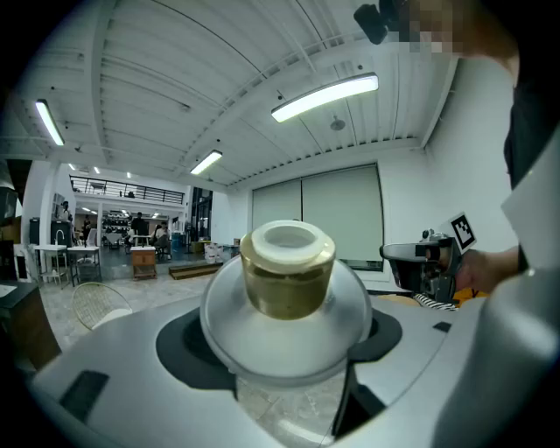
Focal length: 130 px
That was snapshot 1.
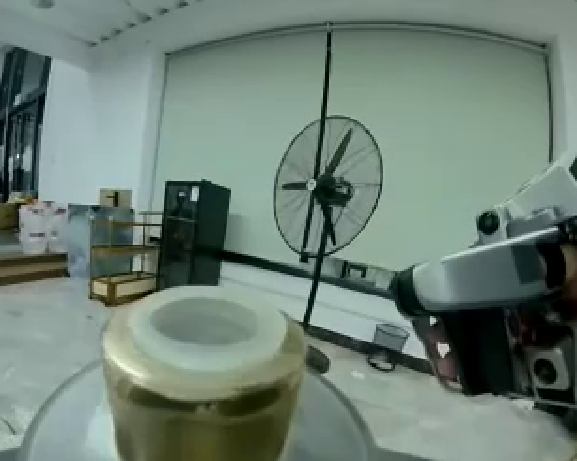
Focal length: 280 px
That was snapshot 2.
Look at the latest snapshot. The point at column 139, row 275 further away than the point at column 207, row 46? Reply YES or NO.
NO
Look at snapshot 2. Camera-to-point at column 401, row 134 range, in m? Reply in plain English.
Approximately 2.30 m.
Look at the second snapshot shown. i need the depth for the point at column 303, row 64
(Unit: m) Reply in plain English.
Its depth is about 2.53 m.
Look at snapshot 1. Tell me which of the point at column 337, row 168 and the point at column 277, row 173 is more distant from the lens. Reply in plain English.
The point at column 277, row 173 is the more distant one.
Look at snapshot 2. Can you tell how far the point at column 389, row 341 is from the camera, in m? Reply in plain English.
Approximately 1.92 m.
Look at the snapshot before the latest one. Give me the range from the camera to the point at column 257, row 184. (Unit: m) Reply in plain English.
I'd say 3.80 m.
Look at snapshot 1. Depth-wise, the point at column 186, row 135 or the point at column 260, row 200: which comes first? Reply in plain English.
The closer one is the point at column 186, row 135.
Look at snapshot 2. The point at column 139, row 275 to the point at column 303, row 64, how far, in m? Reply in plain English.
Close to 2.42 m.
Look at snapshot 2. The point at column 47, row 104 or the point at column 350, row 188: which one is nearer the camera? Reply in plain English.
The nearer one is the point at column 350, row 188.
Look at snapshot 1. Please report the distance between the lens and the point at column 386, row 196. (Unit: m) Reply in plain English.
I'd estimate 2.08 m.
